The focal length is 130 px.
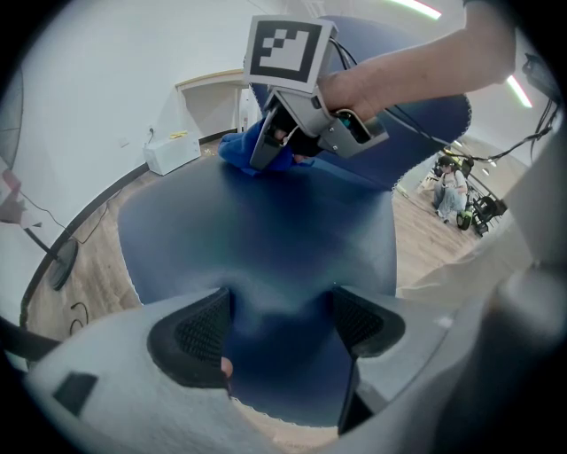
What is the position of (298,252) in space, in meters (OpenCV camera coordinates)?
(0.014, 0.029, 0.126)

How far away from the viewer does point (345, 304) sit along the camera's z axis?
0.068 m

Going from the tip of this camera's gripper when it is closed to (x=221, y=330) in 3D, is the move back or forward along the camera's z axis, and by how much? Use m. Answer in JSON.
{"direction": "back", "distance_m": 0.049}

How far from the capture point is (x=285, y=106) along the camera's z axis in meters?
0.093

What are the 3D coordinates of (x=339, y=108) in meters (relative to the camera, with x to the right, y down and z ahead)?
(0.055, -0.111, 0.101)

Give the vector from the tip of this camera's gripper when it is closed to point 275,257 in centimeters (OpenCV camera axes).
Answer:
(-1.5, -2.1, 1.0)

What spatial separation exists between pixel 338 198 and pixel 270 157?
115 mm

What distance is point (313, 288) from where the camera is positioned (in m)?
0.106

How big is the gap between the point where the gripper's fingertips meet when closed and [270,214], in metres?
0.080

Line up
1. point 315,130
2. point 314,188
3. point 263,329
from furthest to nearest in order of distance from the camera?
1. point 314,188
2. point 315,130
3. point 263,329

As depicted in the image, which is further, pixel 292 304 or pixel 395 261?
pixel 395 261

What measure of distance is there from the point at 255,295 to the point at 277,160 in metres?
0.173

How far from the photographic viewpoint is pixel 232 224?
136 mm

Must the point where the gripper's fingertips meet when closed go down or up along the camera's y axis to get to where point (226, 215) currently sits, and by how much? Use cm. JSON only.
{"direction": "up", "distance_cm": 6.1}

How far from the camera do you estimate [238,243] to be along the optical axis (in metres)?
0.123

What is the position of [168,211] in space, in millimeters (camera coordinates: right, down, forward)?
(-140, -13, 133)

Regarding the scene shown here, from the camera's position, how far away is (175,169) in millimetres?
996

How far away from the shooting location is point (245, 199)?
0.164 metres

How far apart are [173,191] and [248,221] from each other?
12.7cm

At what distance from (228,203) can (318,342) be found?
0.166m

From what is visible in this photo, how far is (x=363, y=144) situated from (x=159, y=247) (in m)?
0.229

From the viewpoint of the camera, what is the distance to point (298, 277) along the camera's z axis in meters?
0.110

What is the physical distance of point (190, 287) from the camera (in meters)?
0.096

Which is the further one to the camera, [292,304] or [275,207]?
[275,207]

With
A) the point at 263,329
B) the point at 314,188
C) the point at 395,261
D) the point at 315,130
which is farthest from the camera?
the point at 314,188

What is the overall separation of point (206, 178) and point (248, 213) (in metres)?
0.103
